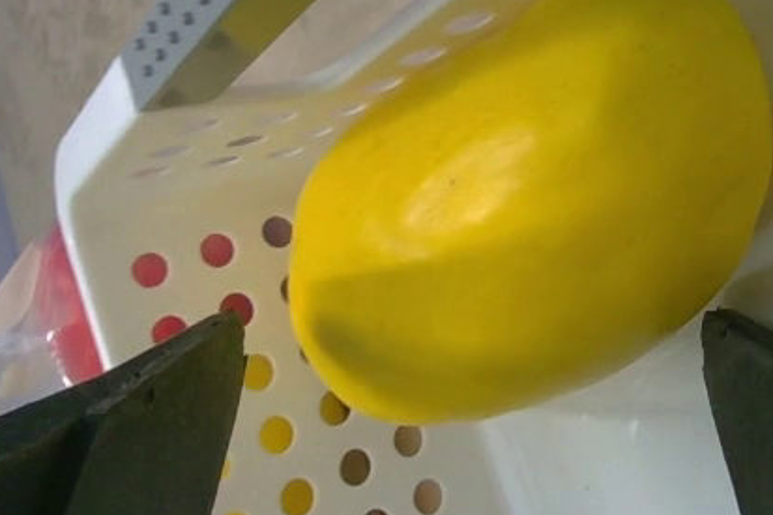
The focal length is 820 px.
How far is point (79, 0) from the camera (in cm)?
39.3
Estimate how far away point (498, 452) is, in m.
0.210
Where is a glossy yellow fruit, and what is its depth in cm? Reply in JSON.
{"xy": [538, 188], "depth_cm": 11.1}
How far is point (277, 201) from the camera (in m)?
0.179
